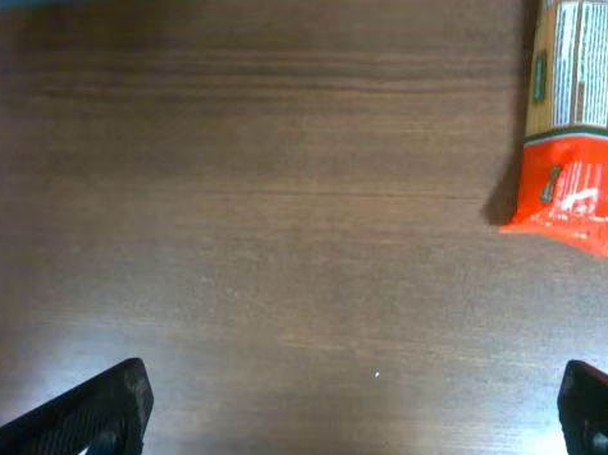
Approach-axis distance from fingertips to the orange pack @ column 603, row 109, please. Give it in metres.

0.172 metres or so.

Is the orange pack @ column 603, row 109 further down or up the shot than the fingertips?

The orange pack @ column 603, row 109 is further up in the shot.

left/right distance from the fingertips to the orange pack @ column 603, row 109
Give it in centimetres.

My estimate is 14.0 centimetres to the right.

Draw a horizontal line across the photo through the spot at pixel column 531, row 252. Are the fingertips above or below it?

In the photo, the fingertips are below the spot at pixel column 531, row 252.

